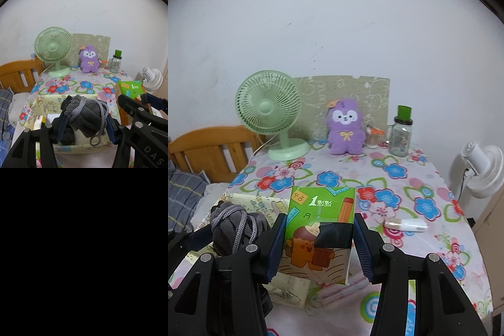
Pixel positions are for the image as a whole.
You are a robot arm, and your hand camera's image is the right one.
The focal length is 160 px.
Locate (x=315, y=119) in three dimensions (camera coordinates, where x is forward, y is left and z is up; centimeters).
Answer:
(66.6, 8.5, 21.0)

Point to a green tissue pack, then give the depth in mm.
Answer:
(321,228), 99 mm

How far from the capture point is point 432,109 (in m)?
0.599

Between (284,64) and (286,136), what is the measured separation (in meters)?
0.317

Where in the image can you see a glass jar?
(401,134)

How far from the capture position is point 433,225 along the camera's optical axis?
0.308 m

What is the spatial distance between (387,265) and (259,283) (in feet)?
0.213

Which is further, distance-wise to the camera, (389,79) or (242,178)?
(389,79)

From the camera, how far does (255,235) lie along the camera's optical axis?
11.1 centimetres

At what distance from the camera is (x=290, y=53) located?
0.506 m

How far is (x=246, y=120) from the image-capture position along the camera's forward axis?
0.442 metres

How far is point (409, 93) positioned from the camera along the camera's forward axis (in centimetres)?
57.9

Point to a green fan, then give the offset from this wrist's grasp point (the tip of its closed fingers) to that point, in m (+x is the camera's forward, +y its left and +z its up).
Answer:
(269,109), offset (0.288, 0.178, 0.220)

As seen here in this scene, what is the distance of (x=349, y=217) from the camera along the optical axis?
0.340 ft

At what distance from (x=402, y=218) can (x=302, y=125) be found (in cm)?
55.8

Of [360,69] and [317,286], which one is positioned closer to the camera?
[317,286]

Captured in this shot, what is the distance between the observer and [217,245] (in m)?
0.098

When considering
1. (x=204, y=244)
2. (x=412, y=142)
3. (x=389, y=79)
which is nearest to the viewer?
(x=204, y=244)

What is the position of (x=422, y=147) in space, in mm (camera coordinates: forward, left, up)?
(704, -429, 103)

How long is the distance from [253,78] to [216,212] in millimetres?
419

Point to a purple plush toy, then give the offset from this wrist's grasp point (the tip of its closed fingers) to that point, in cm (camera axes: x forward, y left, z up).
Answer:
[346,126], offset (43.2, -5.3, 19.0)
